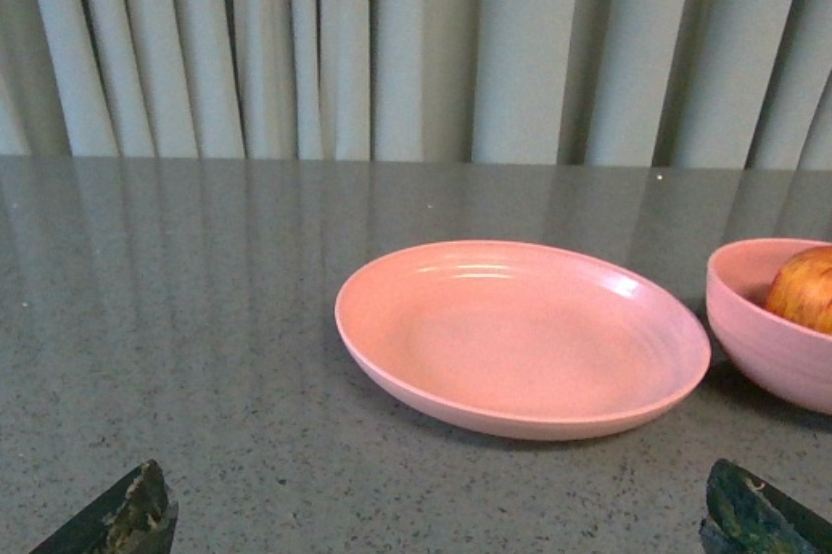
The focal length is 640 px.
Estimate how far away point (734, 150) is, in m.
0.70
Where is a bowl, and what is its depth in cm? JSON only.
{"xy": [797, 363], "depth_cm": 28.0}
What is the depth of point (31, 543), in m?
0.24
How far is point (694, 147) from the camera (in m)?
0.71
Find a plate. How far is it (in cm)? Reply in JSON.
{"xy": [522, 334], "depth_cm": 37.0}
